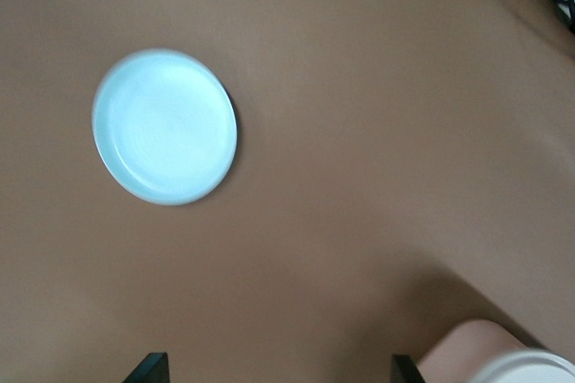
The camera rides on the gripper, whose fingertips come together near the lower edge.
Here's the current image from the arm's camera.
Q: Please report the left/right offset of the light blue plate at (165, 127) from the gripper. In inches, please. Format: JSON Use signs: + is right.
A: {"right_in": -6.7}
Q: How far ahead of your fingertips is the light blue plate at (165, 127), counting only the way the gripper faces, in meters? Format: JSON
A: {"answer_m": 0.339}
